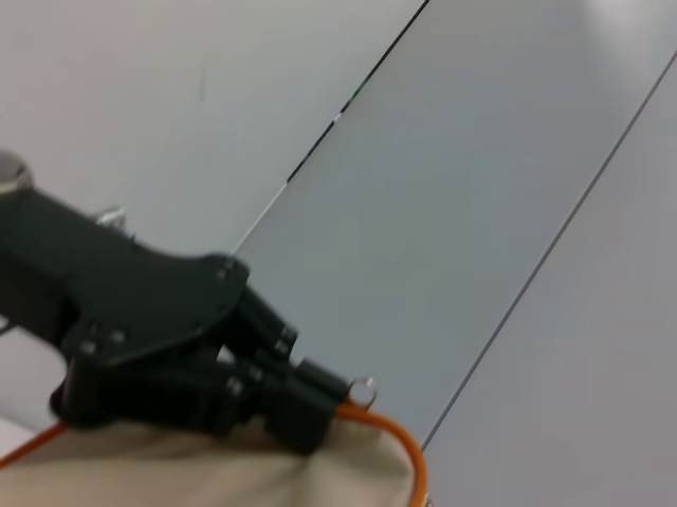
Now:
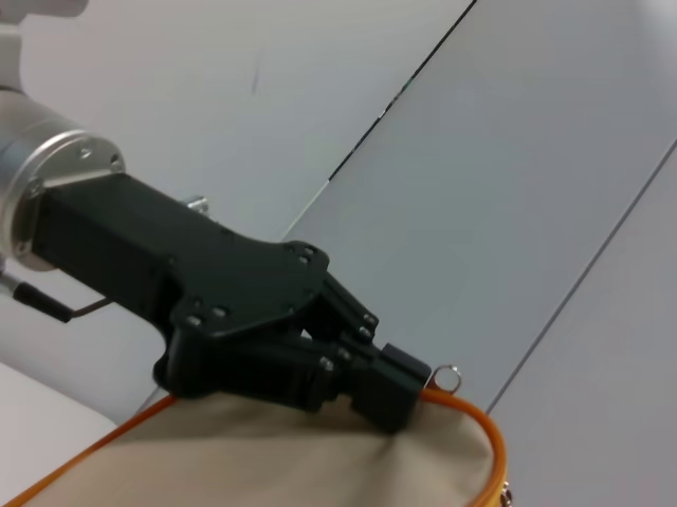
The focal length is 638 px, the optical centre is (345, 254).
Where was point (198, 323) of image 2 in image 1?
[92, 350]
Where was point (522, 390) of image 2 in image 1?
[476, 391]
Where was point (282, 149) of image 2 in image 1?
[237, 153]
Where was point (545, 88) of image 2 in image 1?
[497, 86]
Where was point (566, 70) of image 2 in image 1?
[517, 68]
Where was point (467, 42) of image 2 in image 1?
[421, 42]
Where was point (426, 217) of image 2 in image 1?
[383, 218]
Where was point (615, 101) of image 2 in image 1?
[564, 99]
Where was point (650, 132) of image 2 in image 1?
[598, 129]
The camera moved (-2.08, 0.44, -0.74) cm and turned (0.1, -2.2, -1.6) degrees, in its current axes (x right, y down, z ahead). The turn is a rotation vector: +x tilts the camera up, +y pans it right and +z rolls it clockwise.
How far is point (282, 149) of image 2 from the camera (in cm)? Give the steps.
In image 1: (237, 153)
Lens distortion: small
With the camera's turn undone = (237, 153) rotated by (-0.1, 2.2, 1.6) degrees = (265, 152)
Shift in x = 265 - 282 = -17 px
Pixels from centre = 265 - 345 = -80 px
Depth = (focal length × move right - pixels from centre × move ahead) / shift = (638 × (-2.08) - (-80) × (-0.74)) / (-17) = (-1327.04 - 59.2) / (-17) = -1386.24 / (-17) = 81.5 cm
